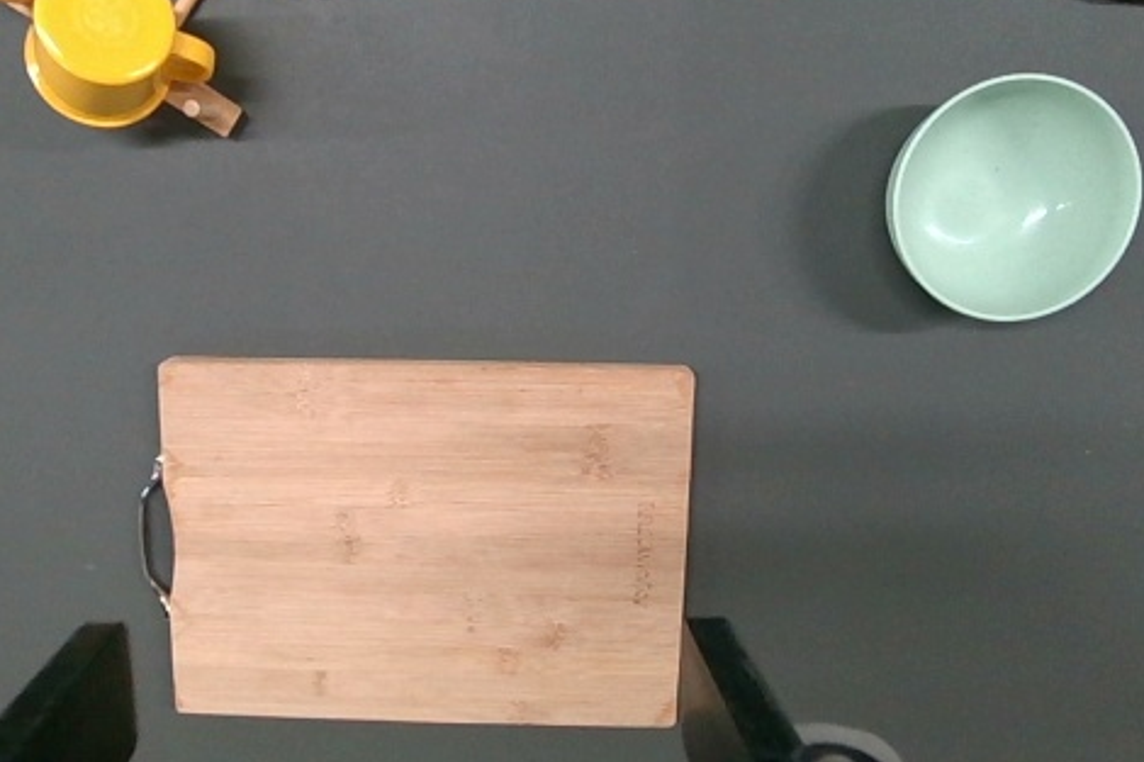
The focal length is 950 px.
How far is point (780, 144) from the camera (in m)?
0.56
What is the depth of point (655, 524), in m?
0.59
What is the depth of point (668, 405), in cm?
57.7
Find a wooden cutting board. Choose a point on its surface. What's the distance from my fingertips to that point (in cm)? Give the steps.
Where the fingertips would meet: at (410, 681), depth ≈ 16.4 cm
Wooden cutting board: at (417, 539), depth ≈ 59.7 cm
Forward = object depth − fingertip depth = 59.7 − 16.4 = 43.3 cm
Right of the fingertips ≈ -2.3 cm
Down from the fingertips ≈ 7.4 cm
Total distance = √(forward² + right² + down²) = √(43.3² + (-2.3)² + 7.4²) = 44.0 cm
